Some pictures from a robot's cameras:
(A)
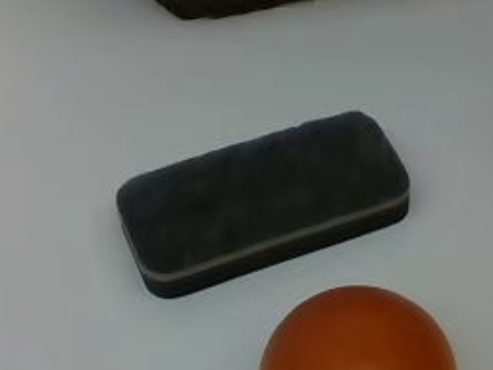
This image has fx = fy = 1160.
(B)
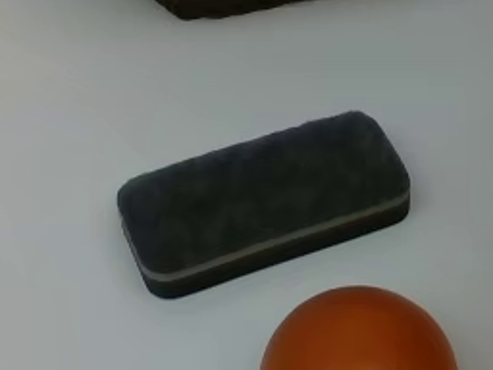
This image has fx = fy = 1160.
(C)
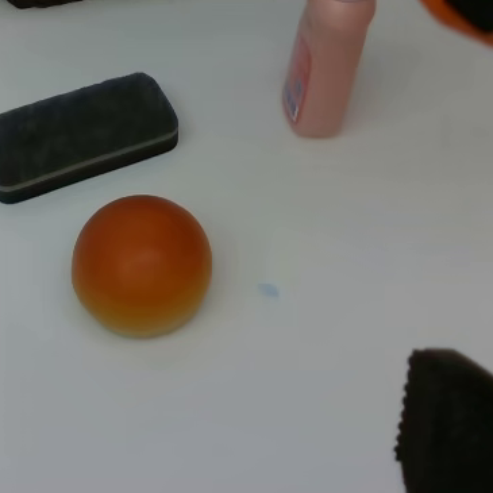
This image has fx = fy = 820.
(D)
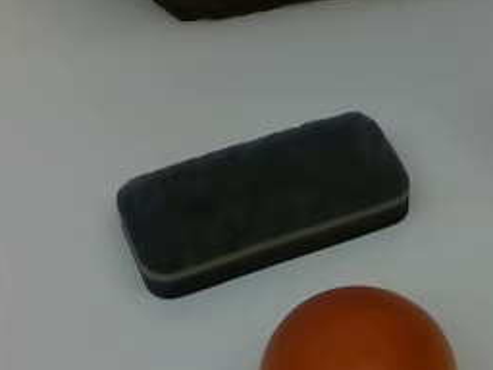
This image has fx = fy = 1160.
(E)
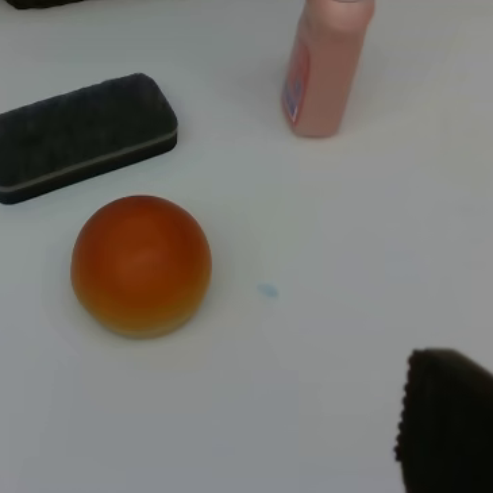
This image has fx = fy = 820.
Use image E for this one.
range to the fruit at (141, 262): 14.8 inches
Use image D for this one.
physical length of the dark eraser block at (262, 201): 4.4 inches
